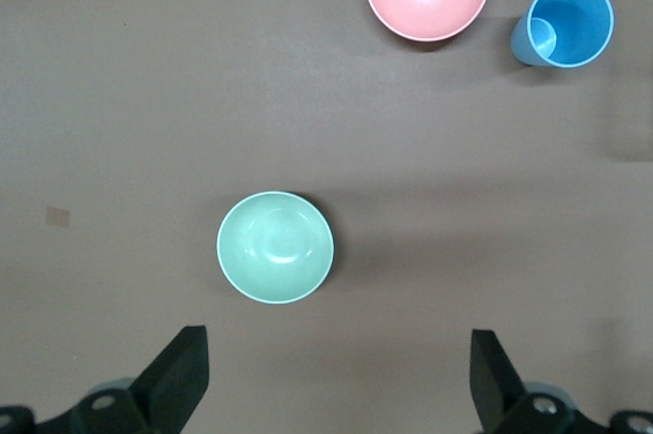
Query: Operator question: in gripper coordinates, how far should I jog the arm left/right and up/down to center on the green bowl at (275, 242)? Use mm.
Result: The gripper should go 108 millimeters left and 71 millimeters down.
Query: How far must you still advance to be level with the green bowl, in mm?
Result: About 396 millimeters along the axis.
